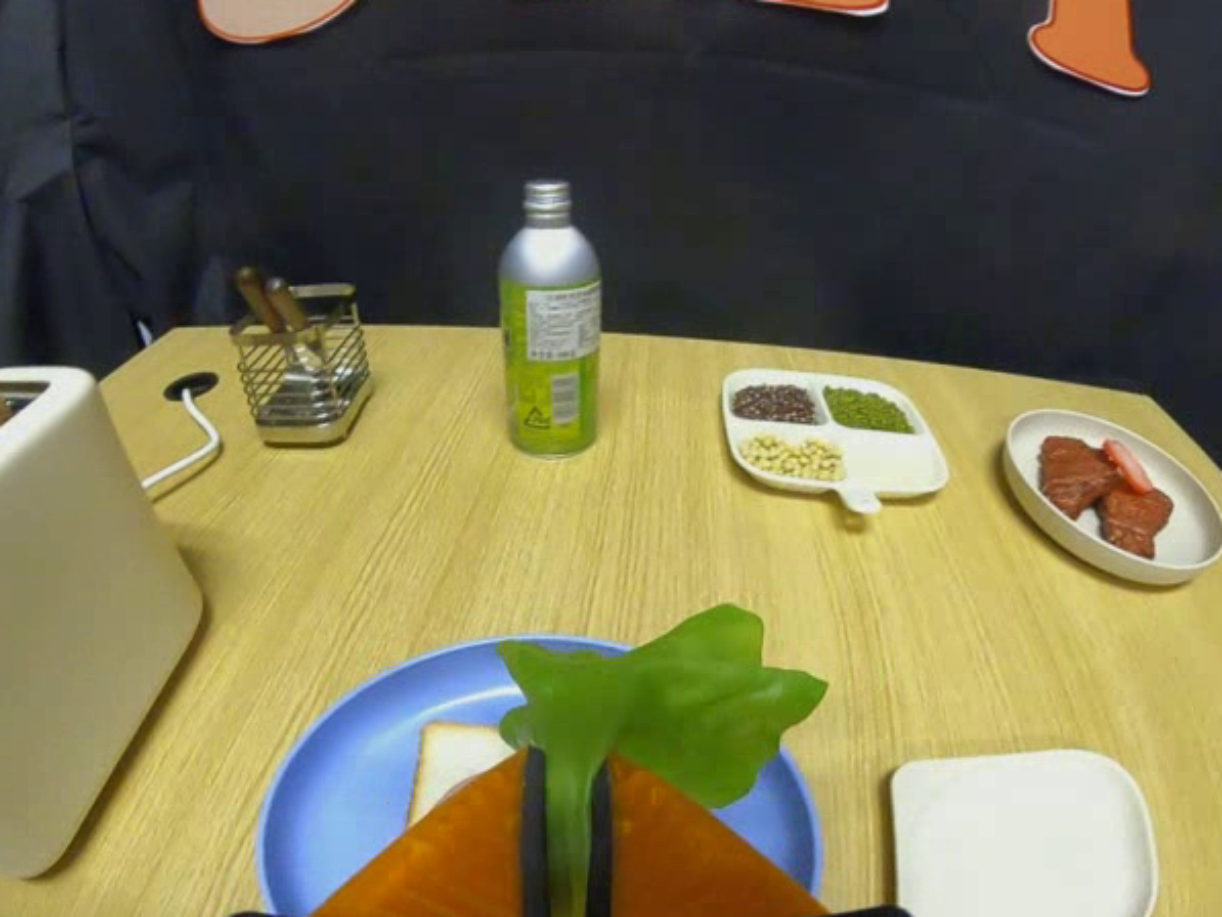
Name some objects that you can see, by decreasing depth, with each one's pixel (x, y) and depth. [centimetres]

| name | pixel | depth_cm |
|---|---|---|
| metal wire basket | [310, 383] | 44.7 |
| white divided tray | [879, 467] | 42.6 |
| brown meat piece | [1075, 473] | 39.6 |
| green bottle | [549, 275] | 37.7 |
| brown meat piece | [1130, 522] | 35.7 |
| white bread slice | [451, 754] | 23.6 |
| blue plate | [342, 793] | 22.3 |

